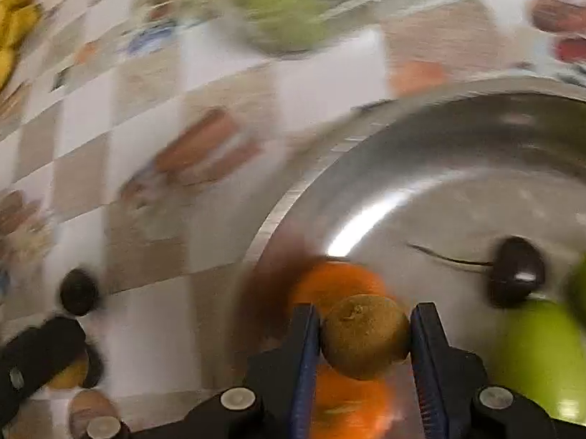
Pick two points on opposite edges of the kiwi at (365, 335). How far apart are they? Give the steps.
Physical size ~ 2.3 cm
Endpoints: (365, 294), (365, 379)
Size in pixels = 379 - 294 = 85 px
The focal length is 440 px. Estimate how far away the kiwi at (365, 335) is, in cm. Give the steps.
Distance = focal length * physical size / size in pixels = 440 * 2.3 / 85 = 11.9 cm
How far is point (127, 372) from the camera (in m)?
0.21
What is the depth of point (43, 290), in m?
0.25
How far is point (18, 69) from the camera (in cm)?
38.0
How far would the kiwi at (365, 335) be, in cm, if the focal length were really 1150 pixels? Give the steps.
Distance = focal length * physical size / size in pixels = 1150 * 2.3 / 85 = 31.1 cm
